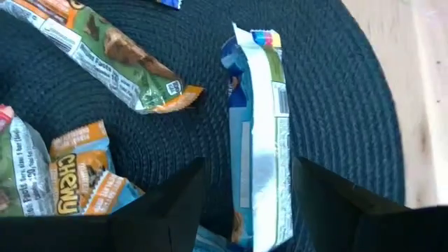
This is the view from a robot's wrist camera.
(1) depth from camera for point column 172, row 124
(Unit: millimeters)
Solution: 149 mm.
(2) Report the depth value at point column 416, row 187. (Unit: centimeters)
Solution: 13.6 cm.
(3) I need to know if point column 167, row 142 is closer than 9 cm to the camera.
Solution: No.
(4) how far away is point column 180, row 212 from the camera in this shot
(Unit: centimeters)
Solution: 6.8 cm.
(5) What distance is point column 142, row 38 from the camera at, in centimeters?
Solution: 15.5 cm.
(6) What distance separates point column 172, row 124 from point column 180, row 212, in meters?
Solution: 0.088 m.
